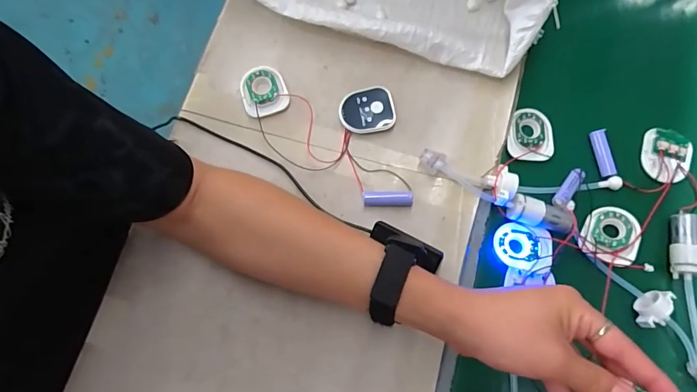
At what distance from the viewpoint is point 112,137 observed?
262 mm

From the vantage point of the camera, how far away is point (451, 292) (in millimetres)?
290

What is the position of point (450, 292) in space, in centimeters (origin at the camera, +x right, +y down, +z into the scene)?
(7.5, 7.2, 29.0)

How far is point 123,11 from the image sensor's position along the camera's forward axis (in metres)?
1.424

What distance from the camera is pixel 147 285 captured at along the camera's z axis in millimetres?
389

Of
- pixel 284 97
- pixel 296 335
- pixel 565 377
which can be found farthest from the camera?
pixel 284 97

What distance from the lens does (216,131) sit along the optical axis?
1.392 feet

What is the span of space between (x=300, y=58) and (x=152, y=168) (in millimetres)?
228

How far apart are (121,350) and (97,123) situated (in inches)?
9.39

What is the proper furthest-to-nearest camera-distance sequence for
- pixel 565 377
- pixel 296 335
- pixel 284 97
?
1. pixel 284 97
2. pixel 296 335
3. pixel 565 377

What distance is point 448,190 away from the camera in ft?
1.308

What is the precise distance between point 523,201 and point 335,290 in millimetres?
206

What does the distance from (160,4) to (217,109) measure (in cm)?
126.4

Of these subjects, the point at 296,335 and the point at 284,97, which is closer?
the point at 296,335

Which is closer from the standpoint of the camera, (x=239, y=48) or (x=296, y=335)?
(x=296, y=335)

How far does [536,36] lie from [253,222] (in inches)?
13.27

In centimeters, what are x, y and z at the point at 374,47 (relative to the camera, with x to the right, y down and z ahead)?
(2.9, -17.0, 44.9)

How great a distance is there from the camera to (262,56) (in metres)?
0.446

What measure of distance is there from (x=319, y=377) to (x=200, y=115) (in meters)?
0.298

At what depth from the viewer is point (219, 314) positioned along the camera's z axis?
0.386 metres

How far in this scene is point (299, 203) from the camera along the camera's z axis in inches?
13.41

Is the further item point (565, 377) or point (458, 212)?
point (458, 212)

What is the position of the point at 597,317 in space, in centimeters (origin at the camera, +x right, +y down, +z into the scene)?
(17.1, 8.3, 27.0)
